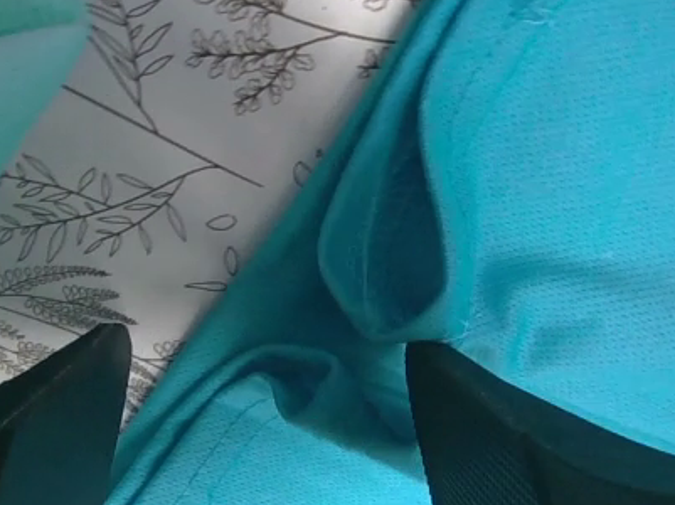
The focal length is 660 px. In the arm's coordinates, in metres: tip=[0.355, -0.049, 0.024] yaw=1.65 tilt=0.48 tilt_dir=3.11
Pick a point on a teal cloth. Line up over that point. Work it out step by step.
Teal cloth: pixel (568, 191)
Where the gripper would land: (261, 336)
Offset right in the picture ≈ 0.066 m
Offset up in the picture ≈ 0.035 m
Picture right, in the arm's axes = (cos(yaw), sin(yaw)) = (cos(1.65), sin(1.65)) = (-0.079, 0.997)
Picture up, in the arm's axes = (-sin(yaw), cos(yaw)) = (-0.997, -0.079)
Move = offset right × picture right + offset up × picture up = 0.066 × (-0.079, 0.997) + 0.035 × (-0.997, -0.079) = (-0.040, 0.063) m
Target = tip + move = (0.355, -0.049) + (-0.040, 0.063) = (0.315, 0.014) m
Distance to move = √((-0.040)² + 0.063²) = 0.075 m
Lined up already (within 0.02 m)? 0.075 ≥ 0.02, so no
